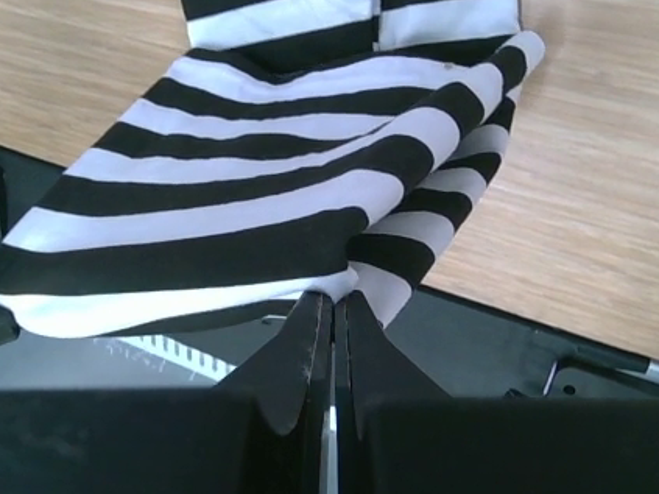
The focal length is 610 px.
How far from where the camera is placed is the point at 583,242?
301 millimetres

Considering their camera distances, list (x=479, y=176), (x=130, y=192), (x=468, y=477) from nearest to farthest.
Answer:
(x=468, y=477)
(x=479, y=176)
(x=130, y=192)

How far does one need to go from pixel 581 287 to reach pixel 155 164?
0.719 feet

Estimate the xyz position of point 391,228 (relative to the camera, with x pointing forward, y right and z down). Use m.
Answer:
(0.194, 0.020, -0.006)

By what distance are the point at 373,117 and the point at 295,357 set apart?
0.19 meters

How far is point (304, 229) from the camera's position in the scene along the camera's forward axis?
16.8 cm

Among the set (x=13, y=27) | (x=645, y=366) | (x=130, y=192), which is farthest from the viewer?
(x=13, y=27)

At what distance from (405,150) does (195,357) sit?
1.032 ft

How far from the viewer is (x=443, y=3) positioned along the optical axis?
0.28 metres

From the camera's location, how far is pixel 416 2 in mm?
282

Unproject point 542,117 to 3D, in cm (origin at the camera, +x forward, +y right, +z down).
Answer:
(28.5, 10.2, -6.2)

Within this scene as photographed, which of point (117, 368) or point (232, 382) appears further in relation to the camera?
point (117, 368)

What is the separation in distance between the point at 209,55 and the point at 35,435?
0.32 metres

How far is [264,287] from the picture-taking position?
154 millimetres

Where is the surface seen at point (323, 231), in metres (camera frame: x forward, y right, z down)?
(0.162, -0.002, -0.004)

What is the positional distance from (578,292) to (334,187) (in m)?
0.19

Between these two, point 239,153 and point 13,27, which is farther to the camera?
point 13,27

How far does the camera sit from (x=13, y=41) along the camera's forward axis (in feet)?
1.34

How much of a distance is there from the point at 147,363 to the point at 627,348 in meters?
0.34

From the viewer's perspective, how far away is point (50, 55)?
1.307 feet

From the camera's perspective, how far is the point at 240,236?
187 mm

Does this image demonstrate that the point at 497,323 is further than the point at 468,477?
Yes

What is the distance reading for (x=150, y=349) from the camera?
0.47 metres
